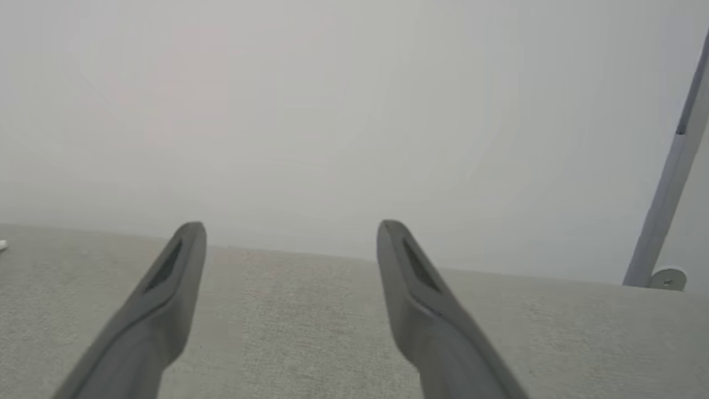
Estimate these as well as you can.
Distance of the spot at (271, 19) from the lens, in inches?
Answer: About 18.1 inches from the camera.
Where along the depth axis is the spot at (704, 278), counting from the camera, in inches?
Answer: 25.2 inches or so.
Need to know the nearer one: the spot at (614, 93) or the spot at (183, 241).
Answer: The spot at (183, 241) is closer.
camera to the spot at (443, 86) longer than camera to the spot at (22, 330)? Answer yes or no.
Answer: Yes.
